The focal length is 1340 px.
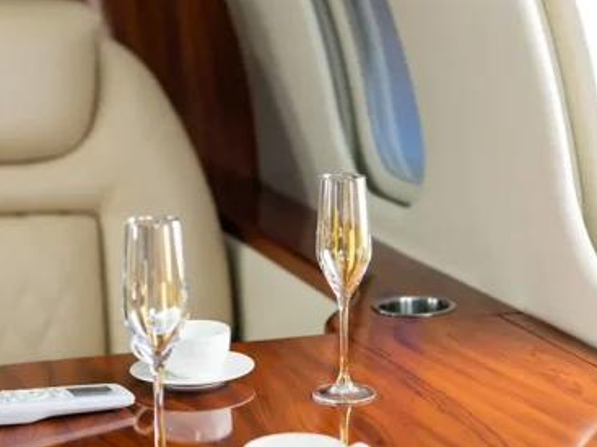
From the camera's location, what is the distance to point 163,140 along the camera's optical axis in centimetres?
262

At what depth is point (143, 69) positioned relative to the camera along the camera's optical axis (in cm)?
264

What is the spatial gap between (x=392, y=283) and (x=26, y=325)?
72cm

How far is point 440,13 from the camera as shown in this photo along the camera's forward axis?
224 centimetres

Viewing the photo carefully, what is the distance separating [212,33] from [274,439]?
1999mm

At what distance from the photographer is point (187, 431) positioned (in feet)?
5.16

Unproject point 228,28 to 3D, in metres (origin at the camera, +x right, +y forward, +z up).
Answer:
(-0.17, 3.25, 0.47)

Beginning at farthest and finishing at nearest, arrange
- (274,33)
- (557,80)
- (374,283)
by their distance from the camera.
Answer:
1. (274,33)
2. (374,283)
3. (557,80)

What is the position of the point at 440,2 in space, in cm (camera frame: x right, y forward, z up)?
(23, 222, 37)

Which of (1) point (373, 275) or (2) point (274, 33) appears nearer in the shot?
(1) point (373, 275)

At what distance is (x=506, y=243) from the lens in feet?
7.28

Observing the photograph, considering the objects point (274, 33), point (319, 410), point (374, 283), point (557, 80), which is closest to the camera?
point (319, 410)

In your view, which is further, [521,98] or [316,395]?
[521,98]

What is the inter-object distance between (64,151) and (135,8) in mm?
663

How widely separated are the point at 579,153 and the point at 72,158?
1016mm

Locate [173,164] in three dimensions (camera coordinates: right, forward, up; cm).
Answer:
(-24, 263, 11)

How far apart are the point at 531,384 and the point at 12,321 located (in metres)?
1.18

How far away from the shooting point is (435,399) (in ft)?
5.52

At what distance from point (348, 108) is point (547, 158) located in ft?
3.33

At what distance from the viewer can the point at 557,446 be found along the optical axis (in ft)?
4.96

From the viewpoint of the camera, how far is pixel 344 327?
1.68m

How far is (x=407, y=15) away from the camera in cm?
237

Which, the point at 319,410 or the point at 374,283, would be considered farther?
the point at 374,283
